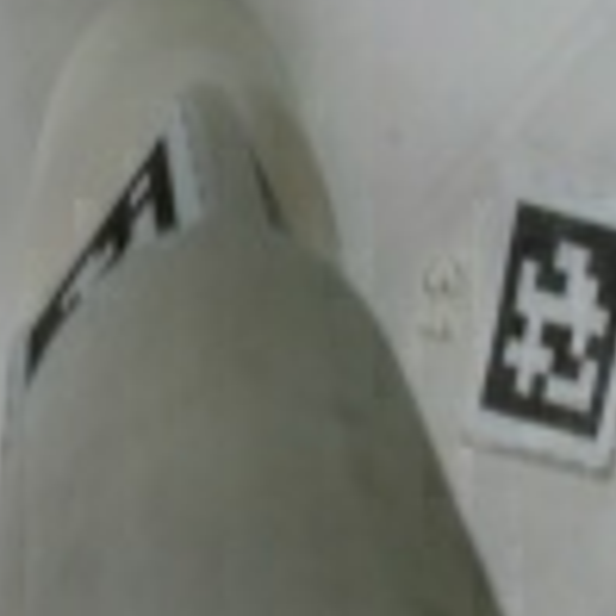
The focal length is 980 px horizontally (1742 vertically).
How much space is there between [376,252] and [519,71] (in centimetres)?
2.5

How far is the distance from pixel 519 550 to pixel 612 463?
0.016 metres

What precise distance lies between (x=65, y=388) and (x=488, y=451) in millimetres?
99

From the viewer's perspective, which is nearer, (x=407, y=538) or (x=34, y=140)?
(x=407, y=538)

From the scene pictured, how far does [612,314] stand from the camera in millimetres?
157

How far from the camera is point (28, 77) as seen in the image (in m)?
0.134

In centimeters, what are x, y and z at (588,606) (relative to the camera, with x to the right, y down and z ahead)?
(4.5, 2.8, 16.8)

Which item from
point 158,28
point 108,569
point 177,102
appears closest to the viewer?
point 108,569

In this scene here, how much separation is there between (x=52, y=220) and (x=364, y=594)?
0.238 feet

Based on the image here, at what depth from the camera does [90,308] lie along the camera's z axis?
0.077 metres

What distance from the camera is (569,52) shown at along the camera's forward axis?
148 mm

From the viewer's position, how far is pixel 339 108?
143 millimetres

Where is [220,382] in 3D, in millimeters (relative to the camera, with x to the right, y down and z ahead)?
(-6, 3, 65)

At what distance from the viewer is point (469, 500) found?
0.160m

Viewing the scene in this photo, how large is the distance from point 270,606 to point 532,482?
0.378 feet

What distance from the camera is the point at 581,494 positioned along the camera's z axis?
6.42 inches

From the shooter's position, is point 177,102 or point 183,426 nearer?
point 183,426

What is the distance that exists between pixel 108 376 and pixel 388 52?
8.2 cm

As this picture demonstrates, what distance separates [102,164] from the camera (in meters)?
0.112

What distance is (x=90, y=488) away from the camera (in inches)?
2.46

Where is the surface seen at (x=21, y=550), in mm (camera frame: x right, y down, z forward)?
(-20, 10, 66)

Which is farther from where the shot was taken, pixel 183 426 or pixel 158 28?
pixel 158 28

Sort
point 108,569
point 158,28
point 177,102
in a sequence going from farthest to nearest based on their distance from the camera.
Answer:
point 158,28 → point 177,102 → point 108,569
